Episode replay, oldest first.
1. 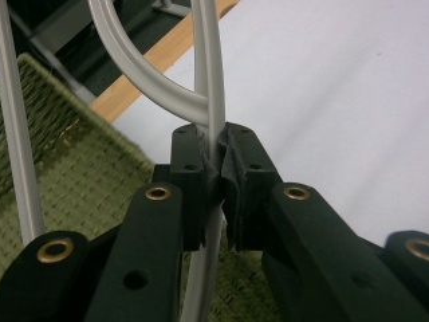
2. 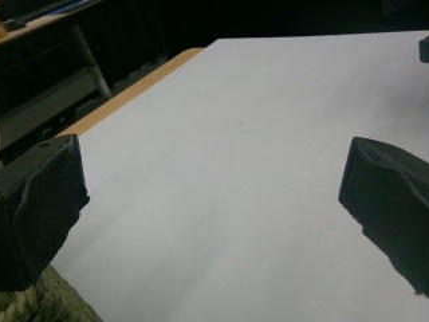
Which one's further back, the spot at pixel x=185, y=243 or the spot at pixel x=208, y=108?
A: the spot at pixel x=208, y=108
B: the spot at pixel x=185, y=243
A
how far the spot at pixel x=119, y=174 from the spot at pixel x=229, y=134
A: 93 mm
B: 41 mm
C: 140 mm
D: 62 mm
C
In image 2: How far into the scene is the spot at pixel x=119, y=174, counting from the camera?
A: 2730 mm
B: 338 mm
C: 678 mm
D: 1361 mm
B
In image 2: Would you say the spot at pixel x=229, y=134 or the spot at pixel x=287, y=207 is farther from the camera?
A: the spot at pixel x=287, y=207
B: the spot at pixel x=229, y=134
B
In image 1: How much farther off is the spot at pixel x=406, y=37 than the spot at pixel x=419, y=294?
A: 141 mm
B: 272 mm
B
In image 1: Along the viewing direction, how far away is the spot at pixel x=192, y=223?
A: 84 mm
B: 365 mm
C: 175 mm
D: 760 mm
A
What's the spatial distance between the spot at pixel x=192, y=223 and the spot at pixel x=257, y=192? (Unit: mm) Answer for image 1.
21 mm
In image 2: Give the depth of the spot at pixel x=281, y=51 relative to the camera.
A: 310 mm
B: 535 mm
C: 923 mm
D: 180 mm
B
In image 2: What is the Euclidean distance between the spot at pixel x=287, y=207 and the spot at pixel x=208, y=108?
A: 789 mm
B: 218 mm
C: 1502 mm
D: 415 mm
B
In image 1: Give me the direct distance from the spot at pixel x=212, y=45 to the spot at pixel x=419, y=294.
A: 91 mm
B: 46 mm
A
